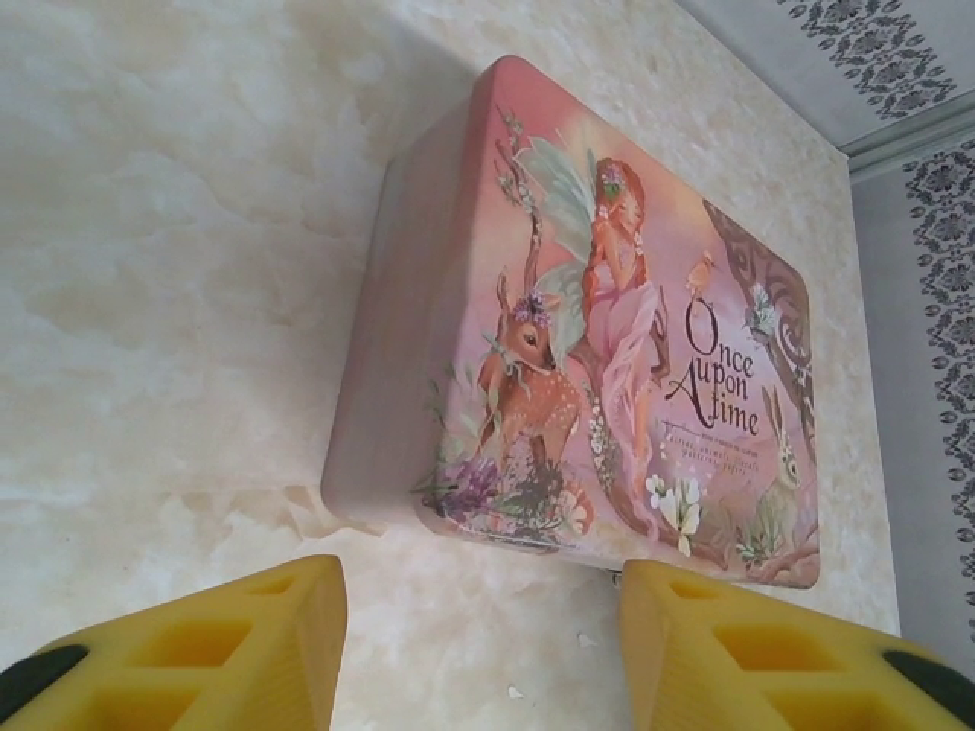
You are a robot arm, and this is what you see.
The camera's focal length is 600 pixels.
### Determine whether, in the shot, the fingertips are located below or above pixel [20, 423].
below

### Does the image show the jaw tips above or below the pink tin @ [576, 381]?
below

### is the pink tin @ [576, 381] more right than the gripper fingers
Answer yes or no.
yes

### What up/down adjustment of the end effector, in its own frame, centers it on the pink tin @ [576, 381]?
down by 2.7 centimeters

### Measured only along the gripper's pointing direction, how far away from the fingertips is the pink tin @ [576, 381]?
12.6 centimeters

